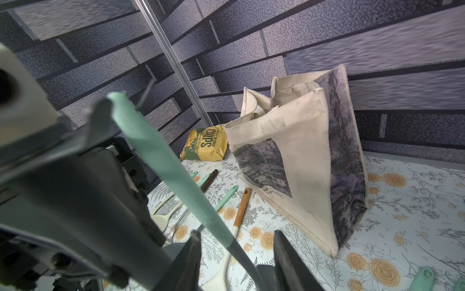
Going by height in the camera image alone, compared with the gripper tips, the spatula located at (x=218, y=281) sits lower.
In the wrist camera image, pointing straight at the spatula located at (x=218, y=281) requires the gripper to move down.
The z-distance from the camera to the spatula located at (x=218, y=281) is 38.5 cm.
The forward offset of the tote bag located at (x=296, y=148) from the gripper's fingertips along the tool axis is 19.4 cm.
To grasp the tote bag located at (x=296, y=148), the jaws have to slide right.
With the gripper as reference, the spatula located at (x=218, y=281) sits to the left.
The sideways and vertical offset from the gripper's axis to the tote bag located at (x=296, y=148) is 10.6 cm right and 4.2 cm down.
